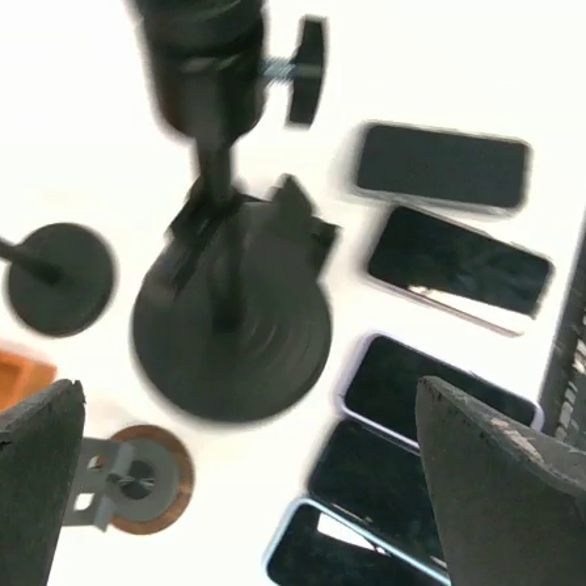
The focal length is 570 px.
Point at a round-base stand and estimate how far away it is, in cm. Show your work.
Location: (59, 307)
Edges: (34, 330), (87, 230)
Apparent size = sqrt((87 - 34)**2 + (330 - 230)**2) = 113 px
Actual size ~ 10.7 cm
Depth = focal length * actual size / apparent size = 570 * 10.7 / 113 = 54.0 cm
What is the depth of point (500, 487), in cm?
9.6
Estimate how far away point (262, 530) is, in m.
0.474
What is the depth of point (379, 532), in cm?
44.9
